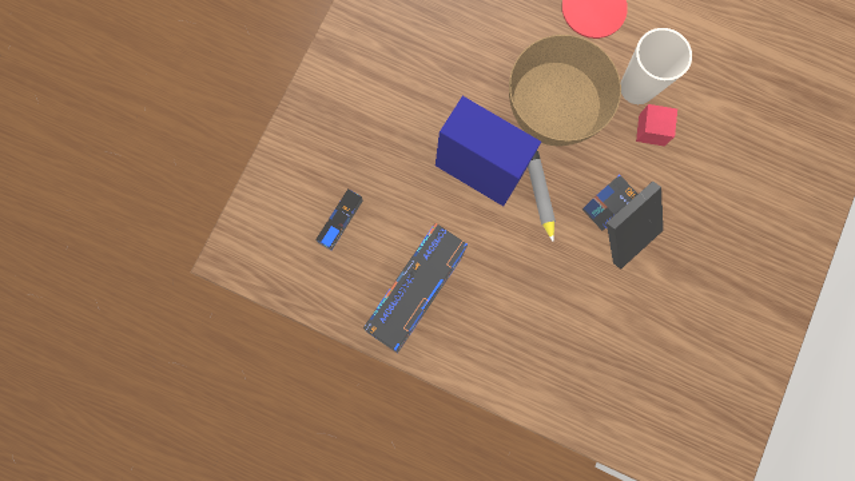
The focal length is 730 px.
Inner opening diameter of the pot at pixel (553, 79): 14 centimeters
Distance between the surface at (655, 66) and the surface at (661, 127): 9 centimeters
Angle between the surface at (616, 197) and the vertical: 90°
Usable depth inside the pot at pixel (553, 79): 6 centimeters
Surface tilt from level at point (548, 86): 0°
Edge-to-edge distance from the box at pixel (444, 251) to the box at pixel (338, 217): 10 centimeters
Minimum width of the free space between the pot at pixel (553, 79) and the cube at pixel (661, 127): 4 centimeters
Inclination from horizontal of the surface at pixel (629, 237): 62°
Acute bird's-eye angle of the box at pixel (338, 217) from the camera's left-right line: 59°
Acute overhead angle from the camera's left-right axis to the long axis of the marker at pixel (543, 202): 78°
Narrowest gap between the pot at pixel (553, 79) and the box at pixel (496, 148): 4 centimeters
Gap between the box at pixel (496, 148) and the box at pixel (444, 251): 9 centimeters
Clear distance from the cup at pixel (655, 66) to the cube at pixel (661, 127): 1 centimeter
